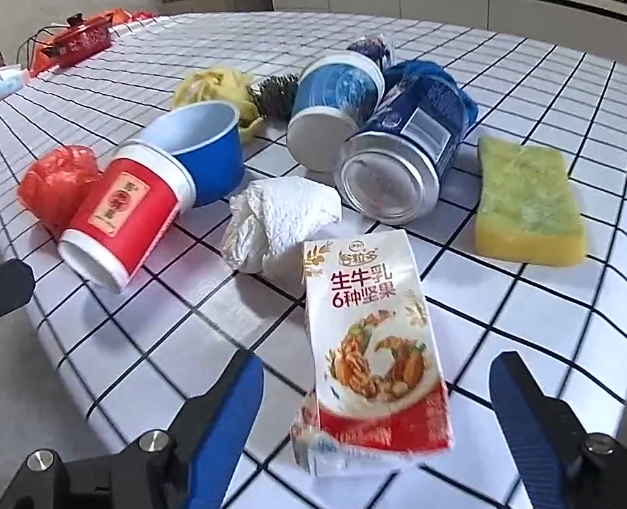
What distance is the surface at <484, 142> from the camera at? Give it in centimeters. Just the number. 26.7
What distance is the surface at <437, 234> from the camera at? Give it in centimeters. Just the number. 24.2
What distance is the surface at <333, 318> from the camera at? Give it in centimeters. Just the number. 17.5
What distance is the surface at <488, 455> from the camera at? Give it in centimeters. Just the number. 14.6
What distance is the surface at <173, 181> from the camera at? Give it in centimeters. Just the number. 25.2
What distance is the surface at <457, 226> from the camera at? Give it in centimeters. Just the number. 24.4
